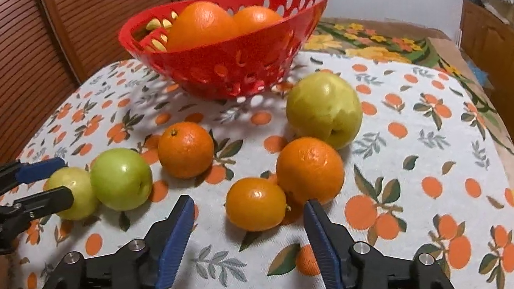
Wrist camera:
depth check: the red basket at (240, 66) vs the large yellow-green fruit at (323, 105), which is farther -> Probably the red basket.
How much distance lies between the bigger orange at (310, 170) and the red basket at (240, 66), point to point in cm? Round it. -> I'd say 11cm.
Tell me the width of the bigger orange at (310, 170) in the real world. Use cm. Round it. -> Somewhere near 4cm.
